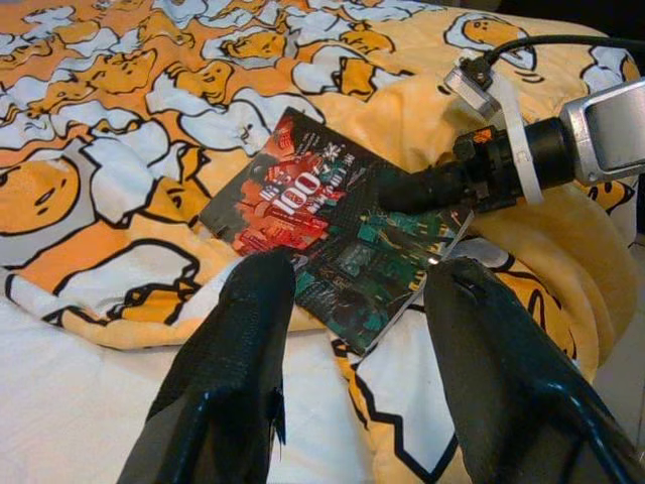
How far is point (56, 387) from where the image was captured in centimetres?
28.6

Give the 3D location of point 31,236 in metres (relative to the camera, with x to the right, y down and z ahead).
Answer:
(-0.278, -0.006, 0.385)

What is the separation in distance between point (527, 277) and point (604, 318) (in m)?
0.12

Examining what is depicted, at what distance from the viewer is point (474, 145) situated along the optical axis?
0.28 meters

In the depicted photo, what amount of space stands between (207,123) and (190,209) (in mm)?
156

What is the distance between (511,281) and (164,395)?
0.32 m

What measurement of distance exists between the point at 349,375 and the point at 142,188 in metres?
0.27

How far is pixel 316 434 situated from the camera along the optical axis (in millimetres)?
261

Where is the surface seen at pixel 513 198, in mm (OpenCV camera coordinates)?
(129, -31, 280)

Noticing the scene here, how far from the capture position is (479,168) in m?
0.28

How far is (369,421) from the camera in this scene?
0.838 feet

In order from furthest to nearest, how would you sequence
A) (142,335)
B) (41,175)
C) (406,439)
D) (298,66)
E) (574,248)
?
(298,66) > (41,175) > (574,248) > (142,335) > (406,439)

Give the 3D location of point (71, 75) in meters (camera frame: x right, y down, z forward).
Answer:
(-0.402, -0.266, 0.643)

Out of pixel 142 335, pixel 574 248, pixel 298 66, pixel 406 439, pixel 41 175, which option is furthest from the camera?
pixel 298 66

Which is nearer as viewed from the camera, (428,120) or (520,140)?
(520,140)

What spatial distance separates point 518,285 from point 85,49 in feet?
2.61

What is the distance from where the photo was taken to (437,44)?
0.64m

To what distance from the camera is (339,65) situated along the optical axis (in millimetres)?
576

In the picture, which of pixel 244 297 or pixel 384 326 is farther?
pixel 384 326

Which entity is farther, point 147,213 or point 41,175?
point 41,175

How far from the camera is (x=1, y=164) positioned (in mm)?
474

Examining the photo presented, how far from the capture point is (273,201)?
352 millimetres

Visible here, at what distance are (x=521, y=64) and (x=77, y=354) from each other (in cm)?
62.6
